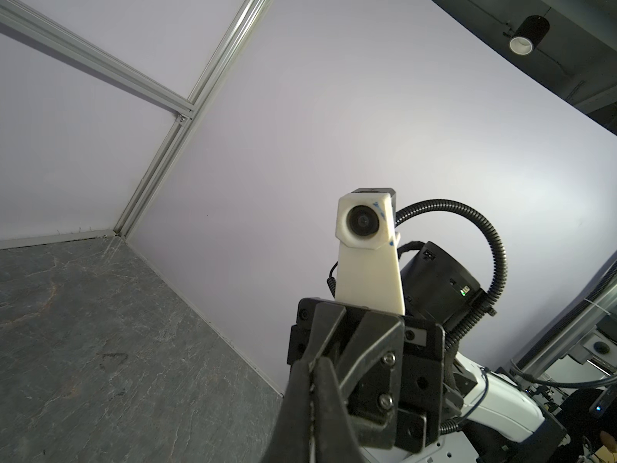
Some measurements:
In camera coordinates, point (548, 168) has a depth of 596 millimetres.
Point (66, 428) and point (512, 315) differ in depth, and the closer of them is point (66, 428).
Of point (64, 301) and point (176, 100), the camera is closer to point (64, 301).
